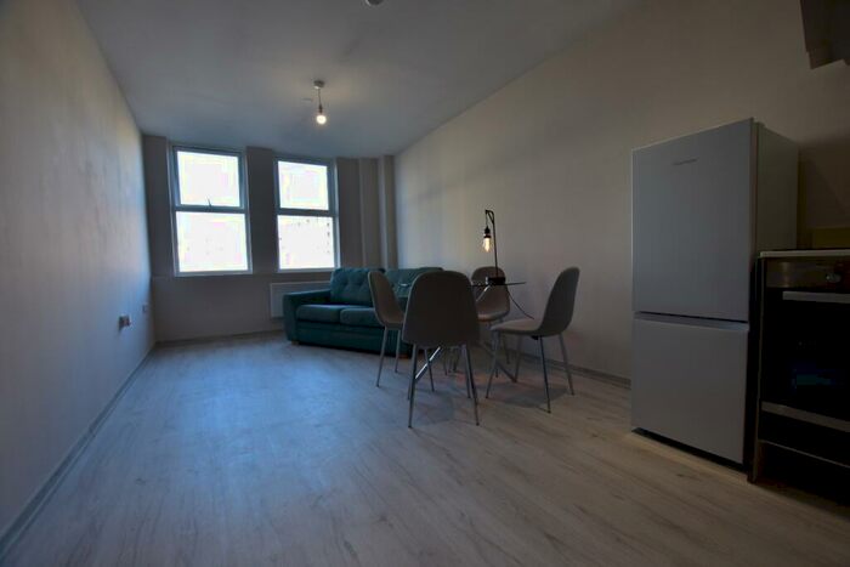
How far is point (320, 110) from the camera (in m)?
3.206
